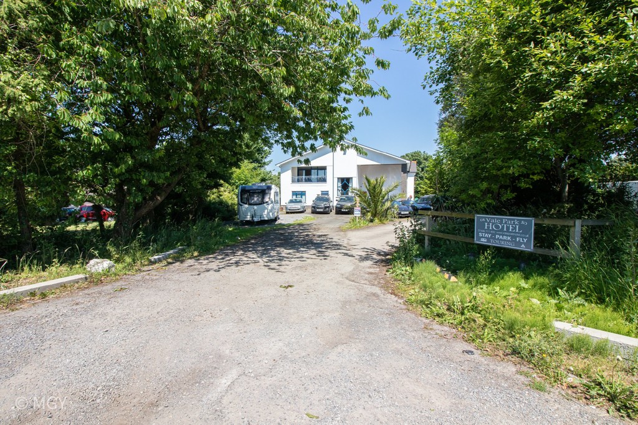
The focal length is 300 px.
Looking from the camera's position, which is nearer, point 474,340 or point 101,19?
point 474,340

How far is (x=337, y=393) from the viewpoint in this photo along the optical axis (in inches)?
104

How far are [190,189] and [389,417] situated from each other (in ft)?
35.9

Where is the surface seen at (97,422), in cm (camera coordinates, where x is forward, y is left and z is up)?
(233, 170, -161)

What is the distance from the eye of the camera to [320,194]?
33094 millimetres

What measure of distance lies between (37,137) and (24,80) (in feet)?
5.42

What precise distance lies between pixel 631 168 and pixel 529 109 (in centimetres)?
235

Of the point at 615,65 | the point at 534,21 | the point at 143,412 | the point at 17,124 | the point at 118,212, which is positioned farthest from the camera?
the point at 118,212

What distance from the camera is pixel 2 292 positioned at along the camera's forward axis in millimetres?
4840

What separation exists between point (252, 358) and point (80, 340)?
2151mm

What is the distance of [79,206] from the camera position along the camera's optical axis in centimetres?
714

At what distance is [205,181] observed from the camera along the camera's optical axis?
12062 millimetres

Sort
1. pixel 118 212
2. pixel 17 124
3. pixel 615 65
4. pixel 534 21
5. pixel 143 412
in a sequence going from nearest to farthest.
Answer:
pixel 143 412 < pixel 615 65 < pixel 534 21 < pixel 17 124 < pixel 118 212

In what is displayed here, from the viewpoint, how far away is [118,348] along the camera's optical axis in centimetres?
342

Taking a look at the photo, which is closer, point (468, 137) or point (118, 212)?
point (468, 137)

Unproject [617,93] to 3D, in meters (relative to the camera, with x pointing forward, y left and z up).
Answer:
(3.81, -3.75, 1.50)

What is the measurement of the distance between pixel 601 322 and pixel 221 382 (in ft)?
13.6

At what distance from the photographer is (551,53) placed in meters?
4.12

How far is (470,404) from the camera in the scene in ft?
8.32

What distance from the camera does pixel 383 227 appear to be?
15.1 meters

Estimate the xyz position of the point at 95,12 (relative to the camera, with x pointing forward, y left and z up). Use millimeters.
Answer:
(5914, 4370, 3908)

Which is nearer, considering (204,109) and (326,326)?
(326,326)

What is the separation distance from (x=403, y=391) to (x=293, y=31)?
7797 millimetres
